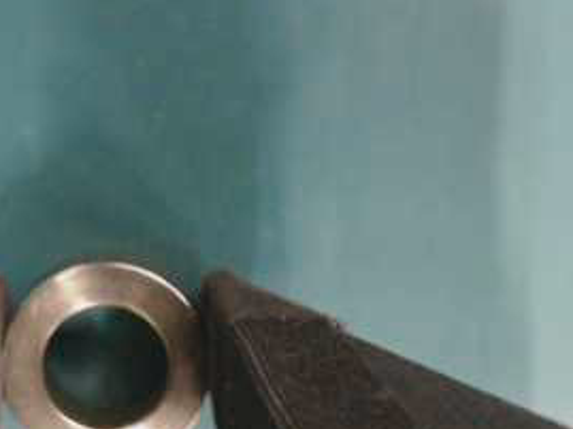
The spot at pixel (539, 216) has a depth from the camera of 15.5cm.
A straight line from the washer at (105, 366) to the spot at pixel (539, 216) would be 5.5cm long.
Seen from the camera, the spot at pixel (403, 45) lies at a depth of 15.0cm.
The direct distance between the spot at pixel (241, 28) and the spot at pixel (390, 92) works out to 1.8cm.
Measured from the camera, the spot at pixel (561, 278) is 15.6cm away.
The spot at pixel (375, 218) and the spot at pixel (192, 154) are 2.2cm apart.
